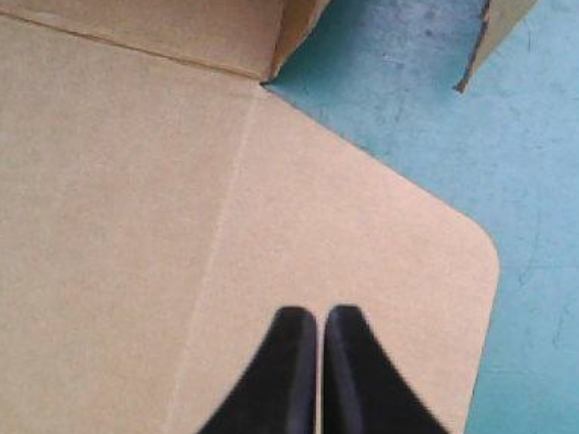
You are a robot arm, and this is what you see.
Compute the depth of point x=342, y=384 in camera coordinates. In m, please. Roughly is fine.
From where the picture was taken, point x=342, y=384 is about 0.09 m away.

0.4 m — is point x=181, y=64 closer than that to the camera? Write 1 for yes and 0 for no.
1

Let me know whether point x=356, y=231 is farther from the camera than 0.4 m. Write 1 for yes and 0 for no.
0

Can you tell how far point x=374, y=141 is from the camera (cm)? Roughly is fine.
Looking through the camera, point x=374, y=141 is about 26 cm away.

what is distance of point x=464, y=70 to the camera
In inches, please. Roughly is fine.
Looking through the camera, point x=464, y=70 is about 10 in away.

